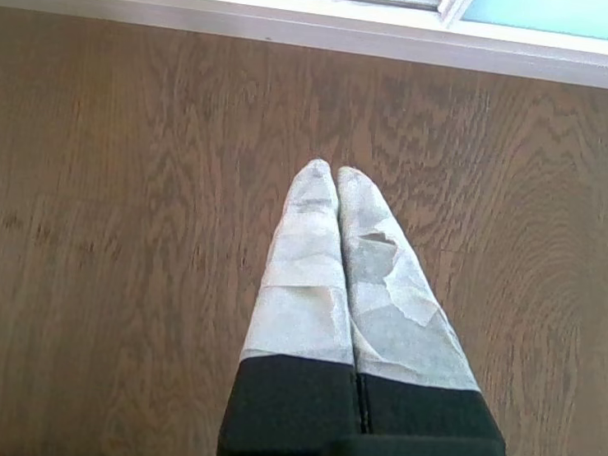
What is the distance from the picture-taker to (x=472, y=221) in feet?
2.128

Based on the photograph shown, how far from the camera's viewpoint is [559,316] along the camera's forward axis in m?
0.653

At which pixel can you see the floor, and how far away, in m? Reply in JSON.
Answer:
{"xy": [0, 239], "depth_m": 0.613}

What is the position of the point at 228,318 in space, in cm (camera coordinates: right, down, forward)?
(-8.9, 10.6, 62.2)

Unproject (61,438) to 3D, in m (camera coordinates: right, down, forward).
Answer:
(-0.280, 0.242, 0.601)

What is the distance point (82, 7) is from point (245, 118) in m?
0.239

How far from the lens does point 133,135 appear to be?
0.629 m

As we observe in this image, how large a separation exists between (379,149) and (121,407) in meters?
0.431

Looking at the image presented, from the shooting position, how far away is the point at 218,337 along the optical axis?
620 millimetres

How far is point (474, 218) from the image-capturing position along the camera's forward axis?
649mm

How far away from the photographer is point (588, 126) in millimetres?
662

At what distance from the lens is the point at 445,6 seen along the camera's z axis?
0.549 meters

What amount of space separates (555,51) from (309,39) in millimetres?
277

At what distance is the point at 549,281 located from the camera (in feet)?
2.143

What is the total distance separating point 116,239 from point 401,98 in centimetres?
38.6
